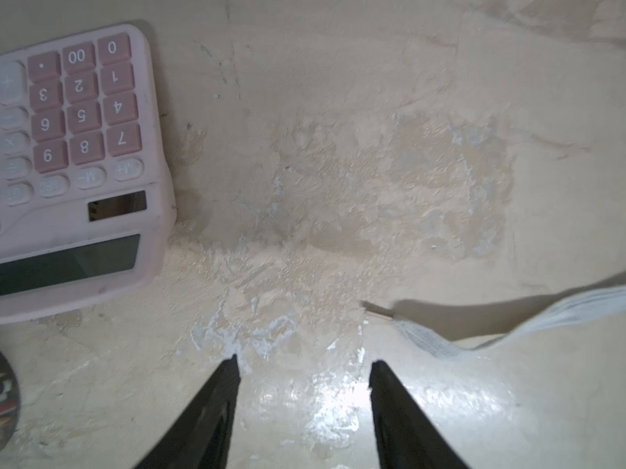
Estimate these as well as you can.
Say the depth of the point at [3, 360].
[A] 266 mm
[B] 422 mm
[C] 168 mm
[C] 168 mm
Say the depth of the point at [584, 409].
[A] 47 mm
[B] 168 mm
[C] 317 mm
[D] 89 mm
[B] 168 mm
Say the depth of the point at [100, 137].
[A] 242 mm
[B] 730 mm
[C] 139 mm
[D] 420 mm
[C] 139 mm
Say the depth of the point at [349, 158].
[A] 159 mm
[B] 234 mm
[A] 159 mm
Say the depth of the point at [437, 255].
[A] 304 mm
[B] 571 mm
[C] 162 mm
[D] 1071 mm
[C] 162 mm
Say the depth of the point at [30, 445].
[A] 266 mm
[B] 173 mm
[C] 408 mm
[B] 173 mm
